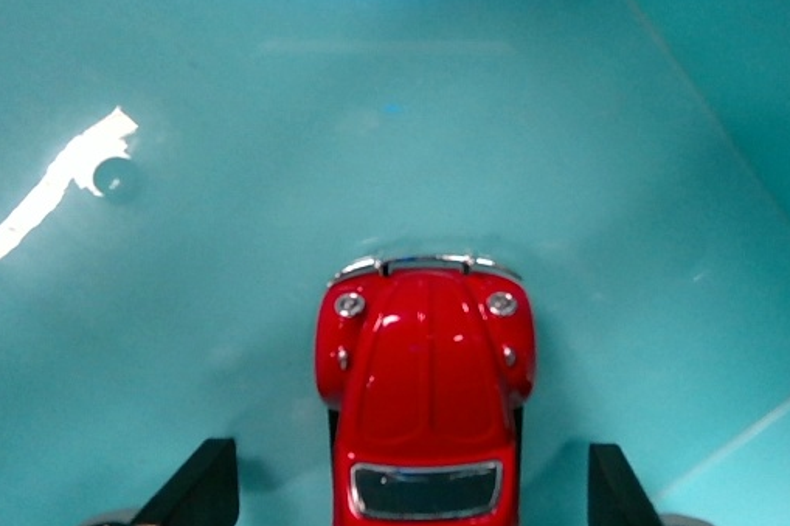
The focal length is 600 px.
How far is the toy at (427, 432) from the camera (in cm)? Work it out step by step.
Physical size ≈ 3.8 cm
Edges: (331, 432), (520, 432)
Size in pixels = 520 - 331 = 189 px
Distance from the camera = focal length × physical size / size in pixels = 600 × 3.8 / 189 = 12.1 cm
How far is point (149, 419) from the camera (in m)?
0.14
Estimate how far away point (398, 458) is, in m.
0.12
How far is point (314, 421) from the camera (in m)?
0.15
